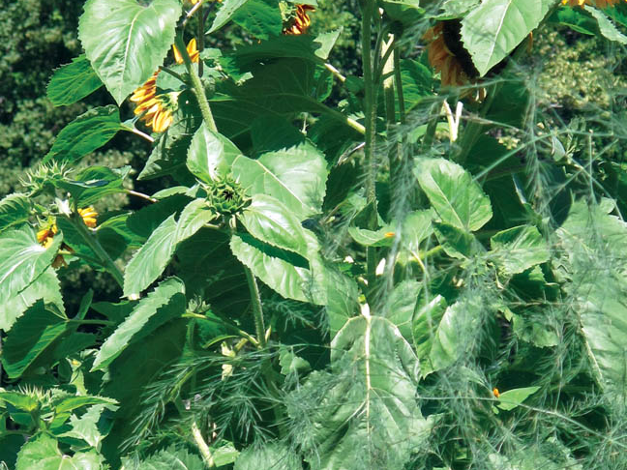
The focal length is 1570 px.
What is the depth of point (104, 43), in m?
1.61
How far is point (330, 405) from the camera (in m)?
1.54
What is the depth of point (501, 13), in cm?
158.3
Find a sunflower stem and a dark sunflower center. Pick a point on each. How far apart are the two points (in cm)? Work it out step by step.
Sunflower stem: at (371, 119), depth ≈ 167.1 cm
Dark sunflower center: at (458, 46), depth ≈ 171.4 cm
Difference in the image plane ≈ 12.6 cm
Depth difference = 171.4 - 167.1 = 4.3 cm
Straight-line distance = sqrt(difference in the image plane^2 + depth difference^2) = sqrt(12.6^2 + 4.3^2) = 13.3 cm
